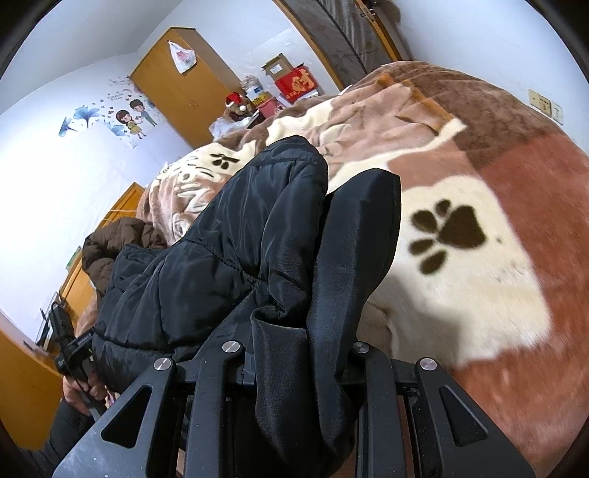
how far away is the wooden wardrobe at (183, 88) from the camera in this shot
[centimeters] Digits only. 176.1
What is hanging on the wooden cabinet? A white plastic bag
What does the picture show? A tilted wide-angle view of a bedroom, with dark puffy clothing in front of a bed covered by a brown and cream paw-print blanket.
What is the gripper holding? A black puffy garment
Distance, the wooden wardrobe at (183, 88) to the surface at (338, 237)? [centimeters] Digits only. 265.7
